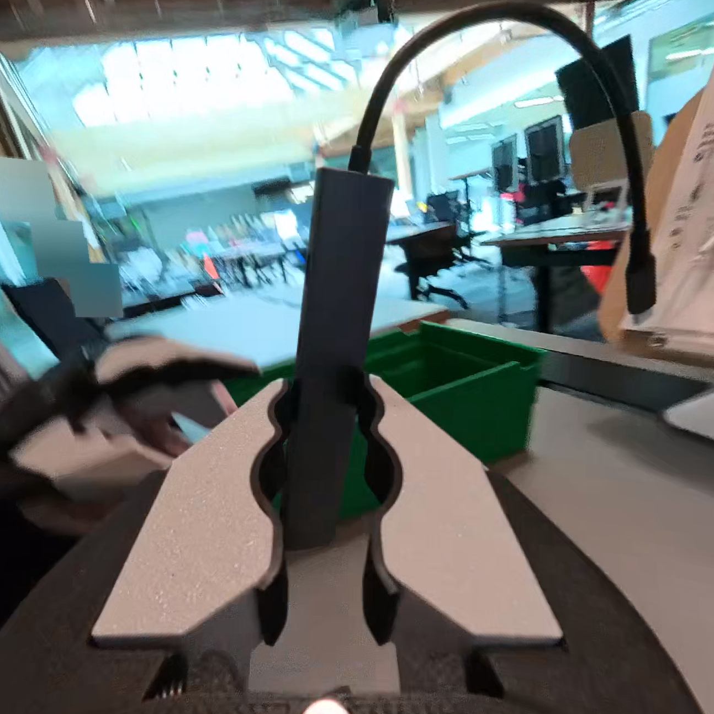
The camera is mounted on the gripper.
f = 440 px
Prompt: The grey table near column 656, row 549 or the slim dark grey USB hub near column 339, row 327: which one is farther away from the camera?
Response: That's the grey table.

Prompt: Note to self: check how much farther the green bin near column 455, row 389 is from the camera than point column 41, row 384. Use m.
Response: 0.16 m.

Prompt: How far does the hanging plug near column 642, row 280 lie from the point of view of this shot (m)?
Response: The hanging plug near column 642, row 280 sits about 0.22 m away.

